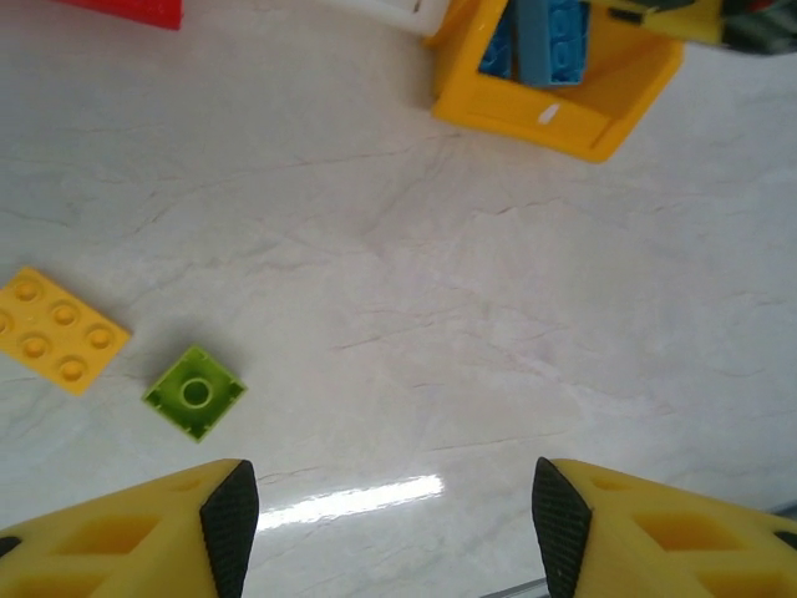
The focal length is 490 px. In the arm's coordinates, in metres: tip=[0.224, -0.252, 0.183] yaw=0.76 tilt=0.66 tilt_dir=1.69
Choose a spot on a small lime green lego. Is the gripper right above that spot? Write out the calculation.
Small lime green lego: at (193, 393)
Where the gripper would land: (252, 389)
Gap right in the picture ≈ -0.028 m
Gap up in the picture ≈ 0.002 m
Picture right, in the arm's axes = (cos(yaw), sin(yaw)) = (cos(0.76), sin(0.76)) = (0.725, 0.689)
Picture up, in the arm's axes = (-sin(yaw), cos(yaw)) = (-0.689, 0.725)
Move = gap right × picture right + gap up × picture up = -0.028 × (0.725, 0.689) + 0.002 × (-0.689, 0.725) = (-0.022, -0.018) m
Target = tip + move = (0.224, -0.252) + (-0.022, -0.018) = (0.202, -0.270) m
Length of the move = √((-0.022)² + (-0.018)²) = 0.028 m
Lined up (within 0.02 m)? 0.028 ≥ 0.02, so no
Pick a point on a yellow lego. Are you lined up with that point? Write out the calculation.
Yellow lego: at (50, 330)
Where the gripper would land: (252, 389)
Gap right in the picture ≈ -0.082 m
Gap up in the picture ≈ 0.030 m
Picture right, in the arm's axes = (cos(yaw), sin(yaw)) = (cos(0.76), sin(0.76)) = (0.725, 0.689)
Picture up, in the arm's axes = (-sin(yaw), cos(yaw)) = (-0.689, 0.725)
Move = gap right × picture right + gap up × picture up = -0.082 × (0.725, 0.689) + 0.030 × (-0.689, 0.725) = (-0.080, -0.035) m
Target = tip + move = (0.224, -0.252) + (-0.080, -0.035) = (0.144, -0.287) m
Length of the move = √((-0.080)² + (-0.035)²) = 0.087 m
Lined up (within 0.02 m)? 0.087 ≥ 0.02, so no
